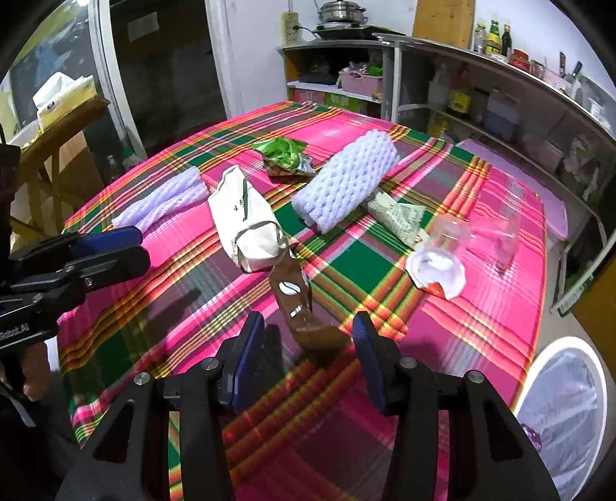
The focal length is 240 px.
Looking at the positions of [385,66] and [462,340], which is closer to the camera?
[462,340]

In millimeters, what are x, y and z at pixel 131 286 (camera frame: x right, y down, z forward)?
(-154, 24, 167)

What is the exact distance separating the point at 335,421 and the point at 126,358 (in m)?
0.150

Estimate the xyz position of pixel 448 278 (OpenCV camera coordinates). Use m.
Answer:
(0.100, 0.013, 0.145)

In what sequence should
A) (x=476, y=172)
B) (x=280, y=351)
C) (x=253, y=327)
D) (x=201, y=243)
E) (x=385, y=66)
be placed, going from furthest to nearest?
(x=385, y=66), (x=476, y=172), (x=201, y=243), (x=280, y=351), (x=253, y=327)

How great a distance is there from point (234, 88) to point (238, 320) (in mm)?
1380

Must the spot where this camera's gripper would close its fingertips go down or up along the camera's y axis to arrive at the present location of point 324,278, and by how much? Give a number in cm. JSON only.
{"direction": "up", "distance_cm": 2.3}

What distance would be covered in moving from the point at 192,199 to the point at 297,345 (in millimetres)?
184

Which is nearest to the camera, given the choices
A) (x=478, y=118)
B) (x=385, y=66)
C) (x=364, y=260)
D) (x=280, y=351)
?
(x=280, y=351)

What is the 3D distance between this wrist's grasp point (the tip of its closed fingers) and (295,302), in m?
0.014

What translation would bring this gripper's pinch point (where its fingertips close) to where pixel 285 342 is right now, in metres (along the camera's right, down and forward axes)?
(-0.013, 0.013, 0.004)

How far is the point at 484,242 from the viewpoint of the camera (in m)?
0.168

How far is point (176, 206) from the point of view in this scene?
0.216 m

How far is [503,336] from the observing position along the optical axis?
115mm

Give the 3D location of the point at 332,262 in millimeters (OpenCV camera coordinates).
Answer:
(18, 3, 169)

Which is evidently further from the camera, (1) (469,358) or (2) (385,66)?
(2) (385,66)

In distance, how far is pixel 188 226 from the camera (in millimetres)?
209

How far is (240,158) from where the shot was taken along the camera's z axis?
11.40 inches

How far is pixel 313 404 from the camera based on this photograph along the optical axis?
10.8cm

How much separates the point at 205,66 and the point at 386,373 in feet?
11.065

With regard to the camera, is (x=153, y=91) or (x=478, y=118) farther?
(x=153, y=91)

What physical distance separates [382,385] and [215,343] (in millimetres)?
107

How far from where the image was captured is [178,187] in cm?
21.6

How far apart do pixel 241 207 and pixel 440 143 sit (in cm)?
31.6

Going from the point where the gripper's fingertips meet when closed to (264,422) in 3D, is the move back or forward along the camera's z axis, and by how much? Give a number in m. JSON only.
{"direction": "back", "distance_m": 0.027}

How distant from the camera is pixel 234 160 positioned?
0.950 feet

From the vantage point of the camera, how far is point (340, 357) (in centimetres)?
12.5
